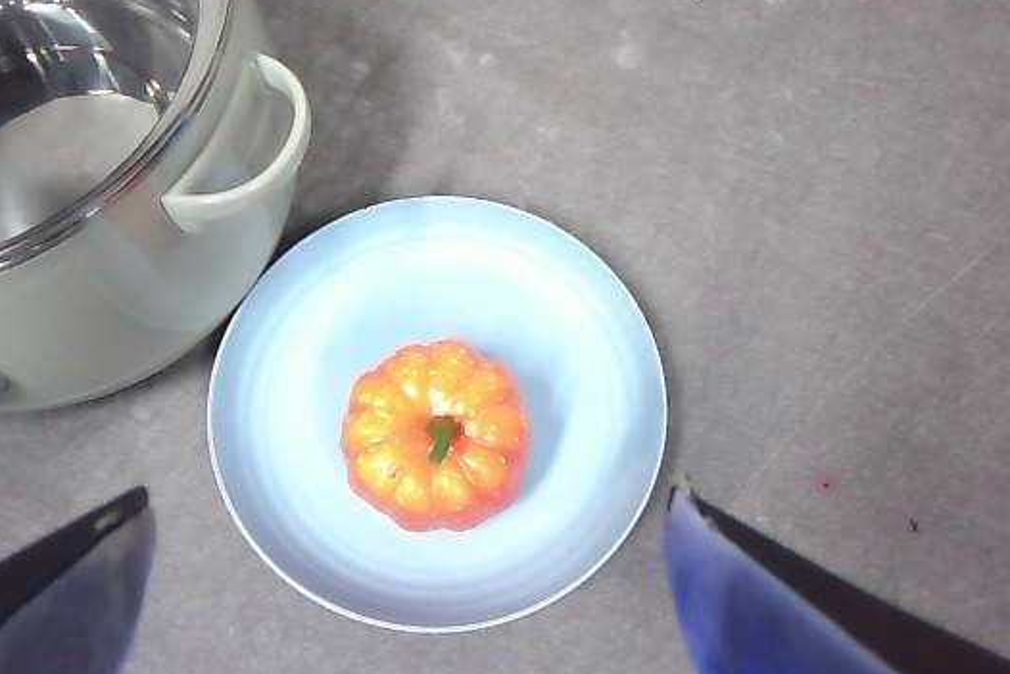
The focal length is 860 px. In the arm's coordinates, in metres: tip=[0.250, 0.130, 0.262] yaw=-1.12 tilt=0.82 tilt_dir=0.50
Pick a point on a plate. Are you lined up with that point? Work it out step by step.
Plate: at (548, 325)
Where the gripper would land, going straight down: (434, 668)
Offset right in the picture ≈ 0.055 m
Offset up in the picture ≈ 0.150 m
Picture right, in the arm's axes = (cos(yaw), sin(yaw)) = (cos(-1.12), sin(-1.12)) = (0.436, -0.900)
Picture up, in the arm's axes = (-sin(yaw), cos(yaw)) = (0.900, 0.436)
Move = offset right · picture right + offset up · picture up = 0.055 · (0.436, -0.900) + 0.150 · (0.900, 0.436) = (0.159, 0.016) m
Goal = tip + move = (0.250, 0.130) + (0.159, 0.016) = (0.409, 0.146) m
Distance to move = √(0.159² + 0.016²) = 0.160 m
Lined up (within 0.02 m)? 0.160 ≥ 0.02, so no
